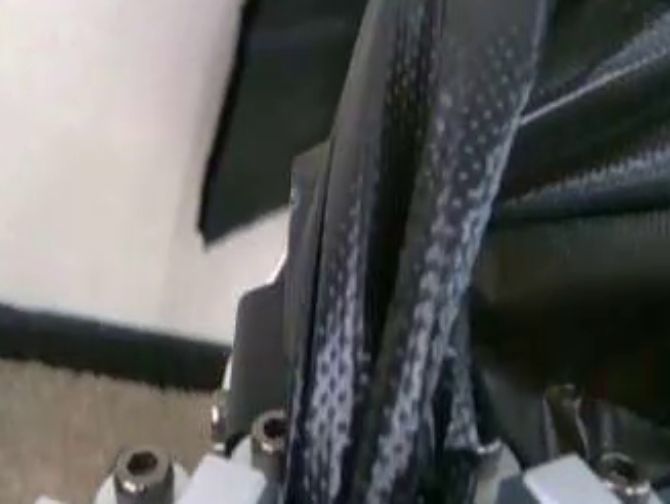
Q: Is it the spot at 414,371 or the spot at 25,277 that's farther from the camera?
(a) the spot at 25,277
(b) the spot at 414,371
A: (a) the spot at 25,277
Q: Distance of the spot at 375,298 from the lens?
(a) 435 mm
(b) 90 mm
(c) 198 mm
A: (b) 90 mm
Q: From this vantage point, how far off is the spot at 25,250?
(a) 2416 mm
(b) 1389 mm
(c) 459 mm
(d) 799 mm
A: (c) 459 mm
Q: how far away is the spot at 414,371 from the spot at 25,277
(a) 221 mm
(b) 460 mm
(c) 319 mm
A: (b) 460 mm
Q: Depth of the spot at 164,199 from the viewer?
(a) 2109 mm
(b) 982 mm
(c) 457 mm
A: (c) 457 mm
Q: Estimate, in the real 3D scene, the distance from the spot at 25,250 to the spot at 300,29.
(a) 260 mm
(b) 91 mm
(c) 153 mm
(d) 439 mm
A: (a) 260 mm
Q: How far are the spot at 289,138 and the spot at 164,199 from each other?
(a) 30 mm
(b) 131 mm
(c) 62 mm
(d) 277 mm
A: (b) 131 mm
